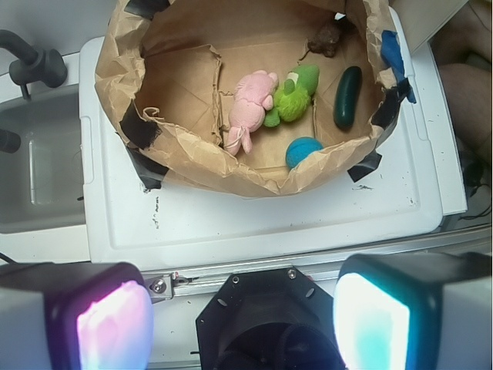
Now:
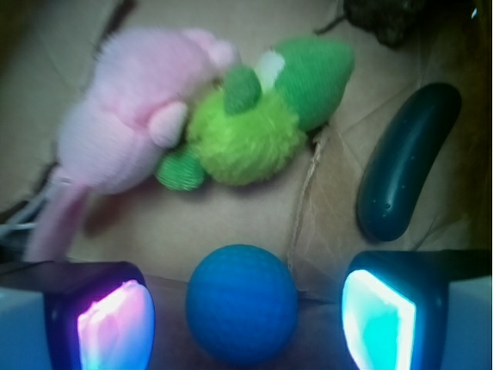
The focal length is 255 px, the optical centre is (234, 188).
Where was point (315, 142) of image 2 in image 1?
[313, 100]
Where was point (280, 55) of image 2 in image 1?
[295, 73]
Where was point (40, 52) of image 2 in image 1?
[186, 92]
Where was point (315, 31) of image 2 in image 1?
[299, 59]
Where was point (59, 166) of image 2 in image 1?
[236, 124]
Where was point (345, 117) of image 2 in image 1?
[320, 89]
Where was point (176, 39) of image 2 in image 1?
[263, 76]
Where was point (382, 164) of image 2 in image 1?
[338, 100]
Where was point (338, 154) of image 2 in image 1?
[322, 103]
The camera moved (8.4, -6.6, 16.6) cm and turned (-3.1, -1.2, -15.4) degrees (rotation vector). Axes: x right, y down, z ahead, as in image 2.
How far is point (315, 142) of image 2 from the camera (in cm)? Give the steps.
Same point in image 1: (313, 100)
Lens distortion: small
With the camera's turn undone = (313, 100) rotated by (3.1, 1.2, 15.4) degrees = (343, 109)
Disparity in y = 109 - 142 = -33 px
Pixels from centre = 109 - 188 = -79 px
Depth = (focal length * move down - pixels from centre * move ahead) / disparity = (255 * (-6.6) - (-79) * 16.6) / (-33) = (-1683 - (-1311.4)) / (-33) = -371.6 / (-33) = 11.3 cm
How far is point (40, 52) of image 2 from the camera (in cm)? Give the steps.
Same point in image 1: (186, 92)
Lens distortion: too large to triangulate
Depth: about 12.0 cm
